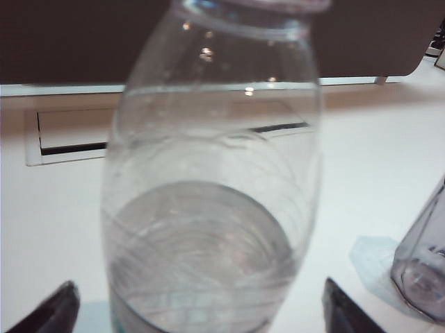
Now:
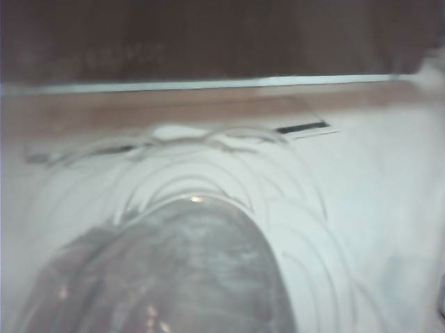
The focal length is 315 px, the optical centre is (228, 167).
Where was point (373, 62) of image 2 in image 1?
[358, 66]
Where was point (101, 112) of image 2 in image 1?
[109, 112]
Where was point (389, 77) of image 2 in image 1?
[377, 79]
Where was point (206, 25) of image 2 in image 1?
[203, 34]
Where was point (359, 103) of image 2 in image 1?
[344, 104]
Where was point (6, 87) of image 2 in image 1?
[24, 89]
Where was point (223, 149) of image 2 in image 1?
[217, 145]
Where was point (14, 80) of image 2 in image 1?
[32, 83]
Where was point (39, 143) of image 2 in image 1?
[57, 139]
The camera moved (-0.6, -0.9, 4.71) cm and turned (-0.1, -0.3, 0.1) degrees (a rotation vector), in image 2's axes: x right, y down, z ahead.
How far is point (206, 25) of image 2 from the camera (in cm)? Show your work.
Same point in image 1: (203, 34)
Lens distortion: small
With the camera's turn undone = (203, 34) rotated by (0.1, 0.3, -0.1) degrees = (204, 33)
Shift in y = 33 - 25 = 8 px, too small to triangulate
Depth: about 41.5 cm
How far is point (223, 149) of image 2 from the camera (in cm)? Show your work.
Same point in image 1: (217, 145)
Lens distortion: small
With the camera's turn undone = (217, 145) rotated by (0.1, 0.3, -0.1) degrees = (219, 144)
Shift in y = 144 - 149 = -5 px, too small to triangulate
Depth: about 35.8 cm
